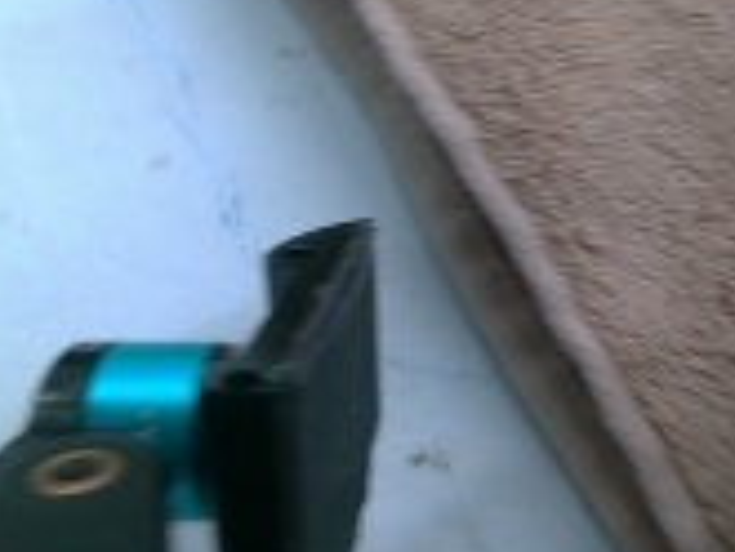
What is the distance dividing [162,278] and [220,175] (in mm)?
17

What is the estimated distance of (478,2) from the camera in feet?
0.471

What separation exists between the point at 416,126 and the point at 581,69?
0.086 feet

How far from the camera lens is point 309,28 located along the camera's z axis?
15.1cm

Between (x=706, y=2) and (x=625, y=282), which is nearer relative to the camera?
(x=625, y=282)

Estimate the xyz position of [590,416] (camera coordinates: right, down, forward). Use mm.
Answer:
(28, 18, 120)

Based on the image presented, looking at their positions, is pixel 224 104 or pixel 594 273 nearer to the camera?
pixel 594 273

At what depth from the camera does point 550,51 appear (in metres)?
0.140

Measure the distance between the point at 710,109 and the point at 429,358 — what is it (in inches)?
2.19

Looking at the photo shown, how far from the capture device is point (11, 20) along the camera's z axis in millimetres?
152

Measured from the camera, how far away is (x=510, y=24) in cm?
14.2

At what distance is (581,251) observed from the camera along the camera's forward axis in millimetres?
126

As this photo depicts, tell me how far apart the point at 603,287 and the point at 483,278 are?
1.6 cm

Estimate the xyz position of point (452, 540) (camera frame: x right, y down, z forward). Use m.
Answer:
(0.010, 0.032, 0.116)

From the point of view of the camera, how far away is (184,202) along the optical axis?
137mm

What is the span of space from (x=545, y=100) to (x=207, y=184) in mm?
49

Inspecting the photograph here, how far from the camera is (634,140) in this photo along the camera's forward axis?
0.439ft

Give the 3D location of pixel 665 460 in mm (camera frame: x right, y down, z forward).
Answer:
(36, 23, 114)

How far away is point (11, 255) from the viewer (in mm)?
134

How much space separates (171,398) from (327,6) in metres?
0.086
